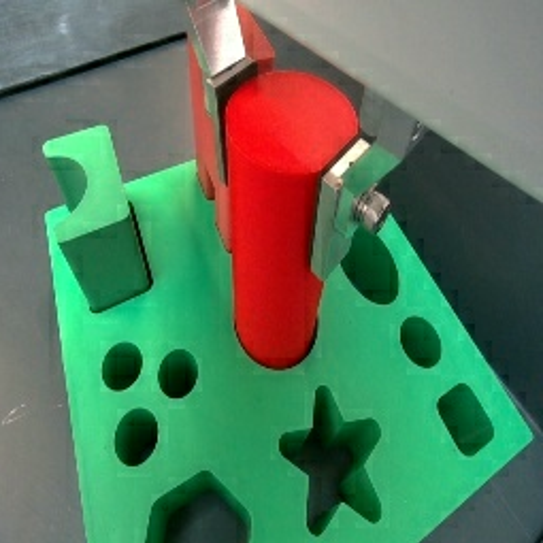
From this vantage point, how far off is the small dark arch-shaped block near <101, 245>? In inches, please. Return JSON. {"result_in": 6.6}
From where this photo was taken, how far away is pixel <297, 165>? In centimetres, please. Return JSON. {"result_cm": 11.1}
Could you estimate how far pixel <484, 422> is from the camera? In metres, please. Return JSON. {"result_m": 0.196}
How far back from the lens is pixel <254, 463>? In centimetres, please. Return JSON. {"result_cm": 16.9}
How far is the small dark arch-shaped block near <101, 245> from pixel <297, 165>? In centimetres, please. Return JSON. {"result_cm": 11.2}
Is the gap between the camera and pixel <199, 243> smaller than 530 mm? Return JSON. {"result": true}
